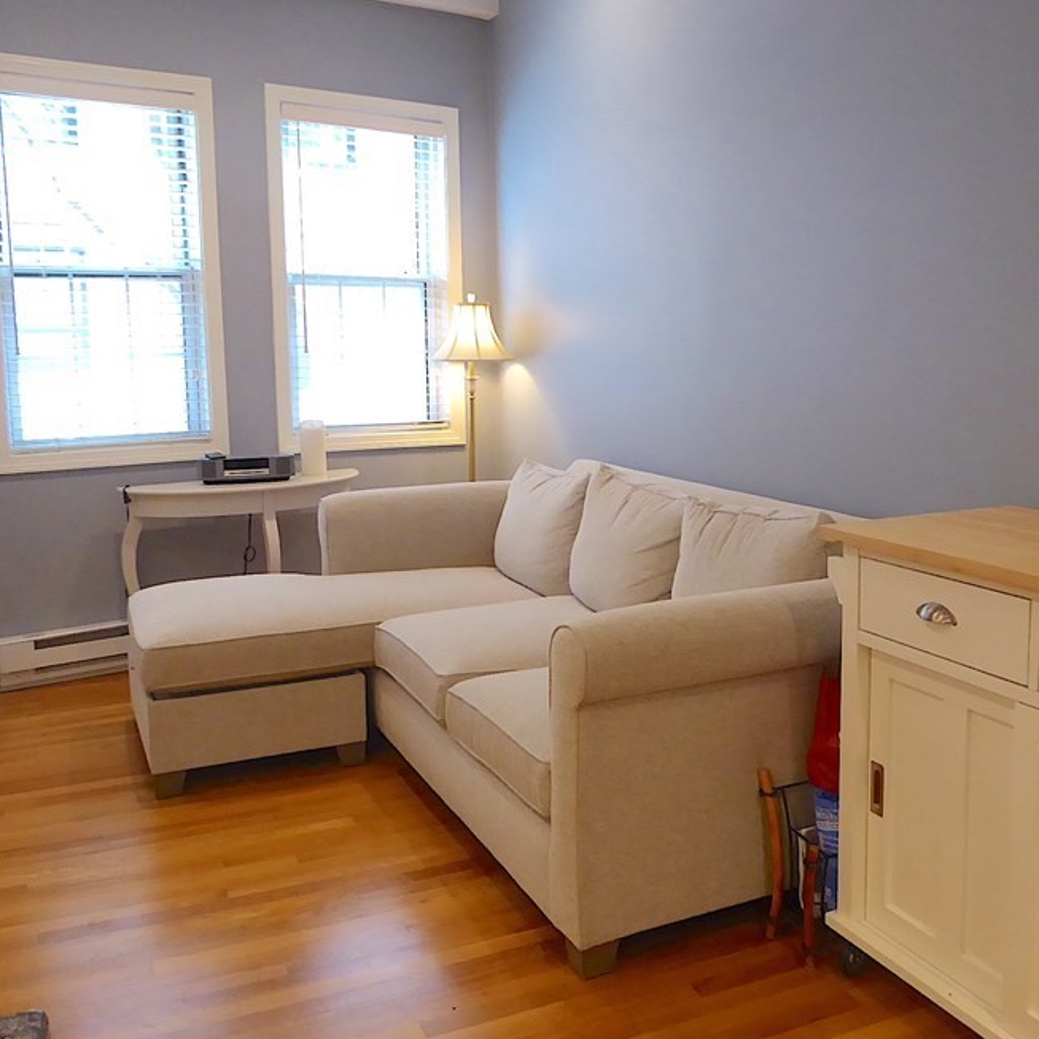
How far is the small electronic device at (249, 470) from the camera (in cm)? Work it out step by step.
Endpoints: (200, 469), (296, 469)
Physical span: about 38.3 cm
Apparent span = 296 - 200 = 96 px
Focal length: about 1130 px
Distance = focal length * physical span / apparent span = 1130 * 38.3 / 96 = 450.8 cm
